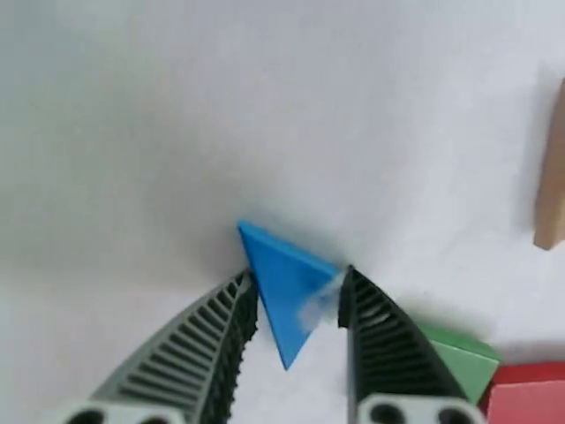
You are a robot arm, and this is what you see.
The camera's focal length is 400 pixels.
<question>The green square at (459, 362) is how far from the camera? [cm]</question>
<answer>Roughly 12.9 centimetres.</answer>
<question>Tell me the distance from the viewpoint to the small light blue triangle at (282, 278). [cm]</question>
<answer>Roughly 12.2 centimetres from the viewpoint.</answer>
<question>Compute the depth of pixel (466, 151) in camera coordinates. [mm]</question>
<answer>113 millimetres, roughly.</answer>
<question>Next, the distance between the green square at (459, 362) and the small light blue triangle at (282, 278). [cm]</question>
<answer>approx 6.4 centimetres</answer>
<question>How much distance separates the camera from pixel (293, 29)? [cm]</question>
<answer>It's about 10.0 centimetres away.</answer>
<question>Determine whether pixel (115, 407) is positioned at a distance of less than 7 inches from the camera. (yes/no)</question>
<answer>Yes.</answer>
